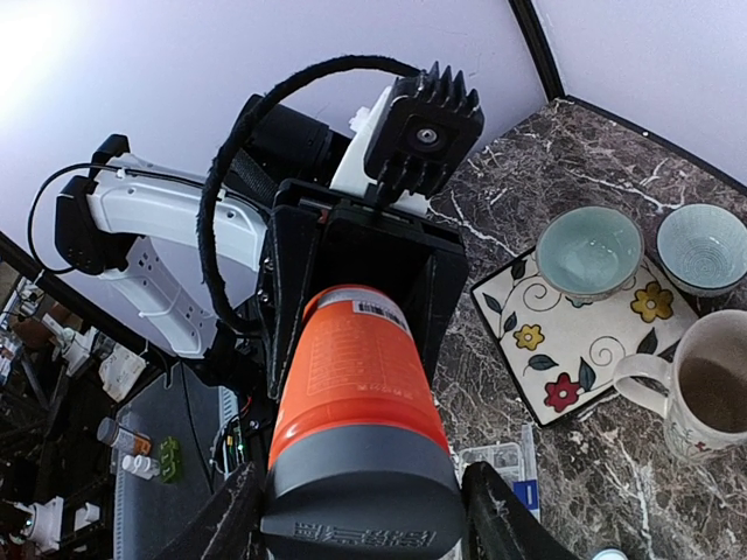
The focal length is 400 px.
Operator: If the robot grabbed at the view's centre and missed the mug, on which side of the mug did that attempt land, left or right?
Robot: left
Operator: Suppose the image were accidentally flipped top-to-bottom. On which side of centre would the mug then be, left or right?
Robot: right
